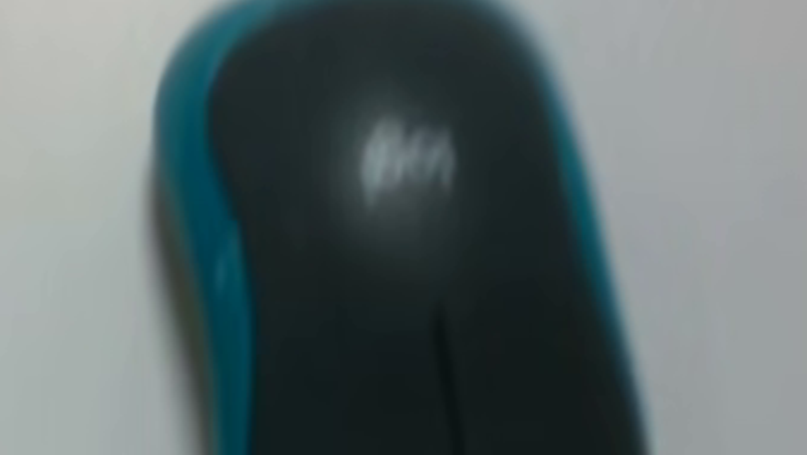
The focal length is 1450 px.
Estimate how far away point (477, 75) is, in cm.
17.9
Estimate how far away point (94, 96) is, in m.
0.21
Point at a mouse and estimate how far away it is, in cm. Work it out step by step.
Location: (427, 413)
Endpoints: (205, 360), (613, 293)
Size in pixels = sqrt((613 - 205)**2 + (360 - 293)**2) = 413 px
Physical size ~ 5.2 cm
Depth = focal length * physical size / size in pixels = 1450 * 5.2 / 413 = 18.3 cm
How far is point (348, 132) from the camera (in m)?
0.17
